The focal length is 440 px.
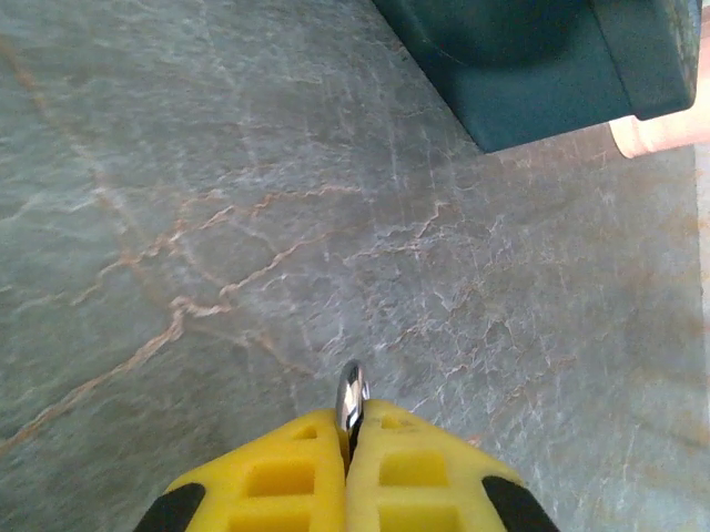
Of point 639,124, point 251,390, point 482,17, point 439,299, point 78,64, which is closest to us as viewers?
point 78,64

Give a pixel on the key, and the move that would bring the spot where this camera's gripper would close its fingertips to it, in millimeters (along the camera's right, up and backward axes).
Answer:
(352, 397), offset (-1, 9, 9)

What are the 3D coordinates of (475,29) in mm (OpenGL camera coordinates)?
(42, 79, -144)

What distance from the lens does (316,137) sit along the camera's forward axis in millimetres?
130

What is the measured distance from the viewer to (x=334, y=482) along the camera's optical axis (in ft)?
0.21

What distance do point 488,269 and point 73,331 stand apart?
15.8 centimetres

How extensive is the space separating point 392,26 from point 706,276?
0.65m

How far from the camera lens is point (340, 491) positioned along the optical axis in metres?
0.06

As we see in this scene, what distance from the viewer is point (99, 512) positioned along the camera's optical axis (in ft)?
0.28

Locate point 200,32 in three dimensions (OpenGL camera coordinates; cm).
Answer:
(-3.7, 5.8, -10.6)

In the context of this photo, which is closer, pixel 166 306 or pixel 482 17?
pixel 166 306

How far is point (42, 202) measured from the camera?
0.271ft

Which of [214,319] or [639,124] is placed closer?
[214,319]

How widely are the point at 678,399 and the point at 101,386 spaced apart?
510 mm

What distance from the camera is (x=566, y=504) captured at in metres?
0.23

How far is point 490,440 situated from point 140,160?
0.17 meters

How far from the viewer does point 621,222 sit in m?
0.33

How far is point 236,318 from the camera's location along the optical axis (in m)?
0.11
